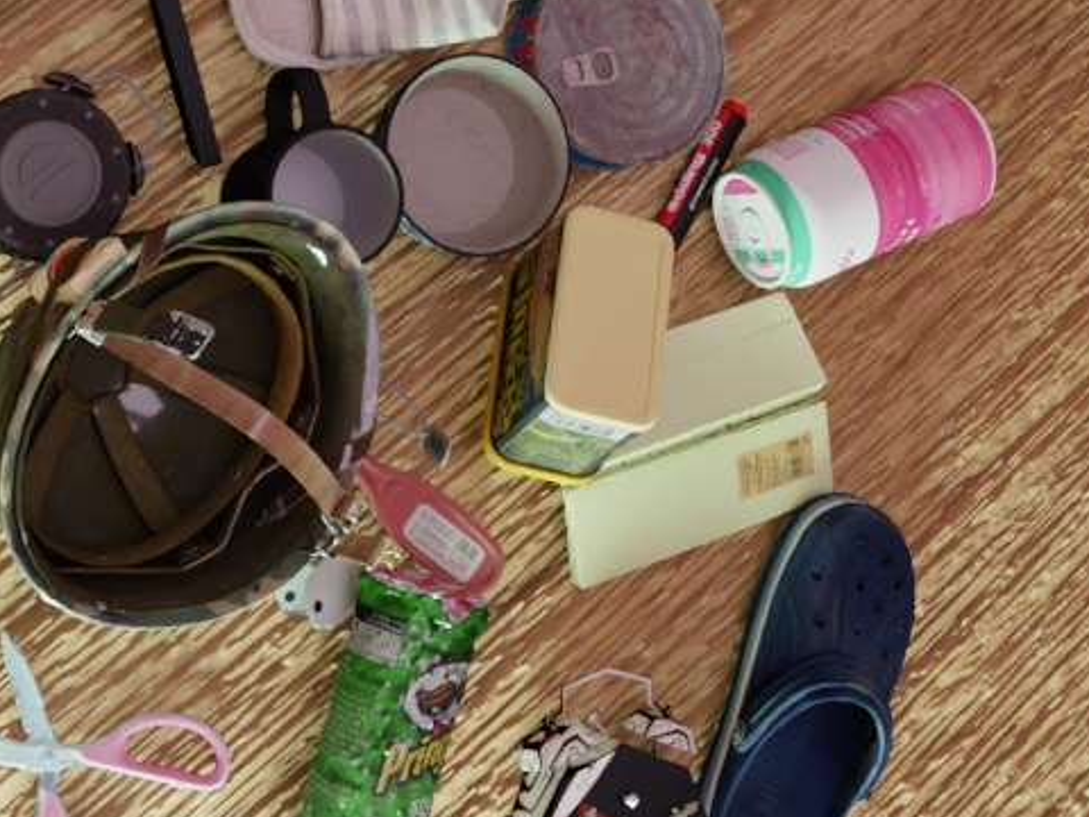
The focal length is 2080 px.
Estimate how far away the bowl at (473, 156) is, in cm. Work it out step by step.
Endpoints: (473, 53), (473, 257)
Actual span ≈ 11.7 cm
Span in pixels = 257 − 53 = 204 px
Distance = focal length × actual span / span in pixels = 2080 × 11.7 / 204 = 119.3 cm
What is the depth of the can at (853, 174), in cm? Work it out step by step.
Endpoints: (721, 243), (989, 128)
Actual span ≈ 18.0 cm
Span in pixels = √((989 − 721)² + (243 − 128)²) = 292 px
Distance = focal length × actual span / span in pixels = 2080 × 18.0 / 292 = 128.2 cm
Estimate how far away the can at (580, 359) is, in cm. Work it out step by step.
Endpoints: (594, 207), (561, 481)
Actual span ≈ 15.5 cm
Span in pixels = √((594 − 561)² + (481 − 207)²) = 276 px
Distance = focal length × actual span / span in pixels = 2080 × 15.5 / 276 = 116.8 cm
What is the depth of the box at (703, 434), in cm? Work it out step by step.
Endpoints: (561, 493), (821, 392)
Actual span ≈ 16.7 cm
Span in pixels = √((821 − 561)² + (493 − 392)²) = 279 px
Distance = focal length × actual span / span in pixels = 2080 × 16.7 / 279 = 124.5 cm
